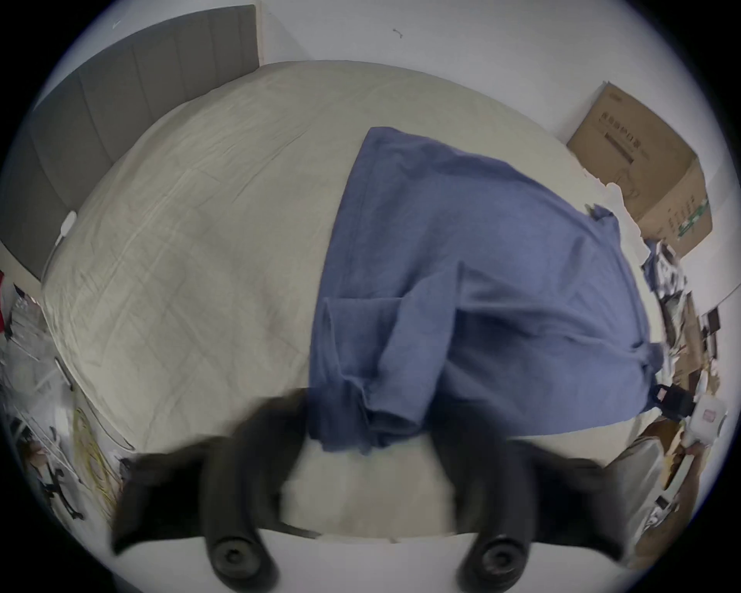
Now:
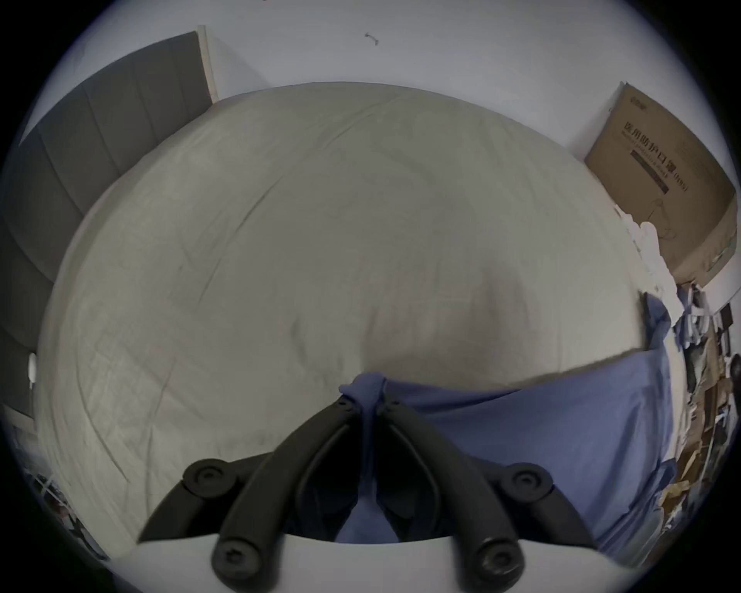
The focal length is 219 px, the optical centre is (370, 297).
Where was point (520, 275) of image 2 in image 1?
[477, 144]
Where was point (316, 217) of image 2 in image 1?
[377, 109]
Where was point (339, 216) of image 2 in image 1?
[388, 111]
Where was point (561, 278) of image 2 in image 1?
[505, 155]
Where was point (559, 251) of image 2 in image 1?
[506, 149]
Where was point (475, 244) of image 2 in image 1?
[452, 130]
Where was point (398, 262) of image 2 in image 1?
[416, 125]
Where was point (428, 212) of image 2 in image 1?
[430, 118]
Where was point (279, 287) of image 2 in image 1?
[365, 120]
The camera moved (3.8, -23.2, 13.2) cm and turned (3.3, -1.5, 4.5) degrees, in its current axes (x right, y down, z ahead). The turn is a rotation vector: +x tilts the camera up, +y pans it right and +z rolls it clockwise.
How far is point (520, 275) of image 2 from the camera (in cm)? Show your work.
Same point in image 1: (477, 144)
Lens distortion: too large to triangulate
Depth by eye ≈ 15.5 cm
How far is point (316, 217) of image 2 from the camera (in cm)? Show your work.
Same point in image 1: (377, 109)
Lens distortion: too large to triangulate
Depth by eye ≈ 16.2 cm
